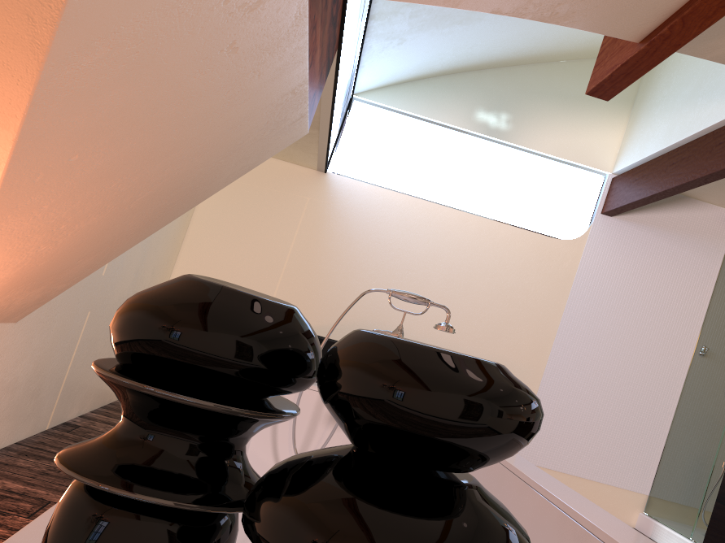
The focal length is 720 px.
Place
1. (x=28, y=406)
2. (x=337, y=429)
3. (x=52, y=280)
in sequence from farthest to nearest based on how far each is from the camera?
(x=28, y=406), (x=52, y=280), (x=337, y=429)

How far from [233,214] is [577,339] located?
2699 mm

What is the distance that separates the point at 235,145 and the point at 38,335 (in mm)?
1283

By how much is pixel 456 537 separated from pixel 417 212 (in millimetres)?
5056

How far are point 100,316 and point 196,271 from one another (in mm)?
1436

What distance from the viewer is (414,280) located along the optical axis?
5287 millimetres

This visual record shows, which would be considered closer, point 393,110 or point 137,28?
point 137,28

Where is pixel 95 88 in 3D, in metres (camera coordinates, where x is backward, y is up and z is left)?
(-1.44, 0.36, 0.52)

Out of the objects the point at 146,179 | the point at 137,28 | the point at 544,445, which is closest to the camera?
the point at 137,28

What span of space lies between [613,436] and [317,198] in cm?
283

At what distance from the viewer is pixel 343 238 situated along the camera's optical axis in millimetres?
5274

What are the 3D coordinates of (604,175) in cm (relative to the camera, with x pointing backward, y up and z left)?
(-549, 73, -184)

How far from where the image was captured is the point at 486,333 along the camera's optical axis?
5.30 meters

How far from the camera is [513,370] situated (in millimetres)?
5294

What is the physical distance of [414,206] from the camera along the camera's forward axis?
534 cm

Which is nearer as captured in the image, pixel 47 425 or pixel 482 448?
pixel 482 448

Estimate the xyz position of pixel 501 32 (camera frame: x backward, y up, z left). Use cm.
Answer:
(-480, 156, -91)

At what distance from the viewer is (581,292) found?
17.6 feet

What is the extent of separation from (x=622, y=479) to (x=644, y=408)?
1.83 ft

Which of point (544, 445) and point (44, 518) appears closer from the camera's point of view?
point (44, 518)

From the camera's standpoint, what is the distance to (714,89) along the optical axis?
4.26 m

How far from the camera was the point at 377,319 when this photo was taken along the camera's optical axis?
5245 millimetres

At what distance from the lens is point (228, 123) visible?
2.14 metres
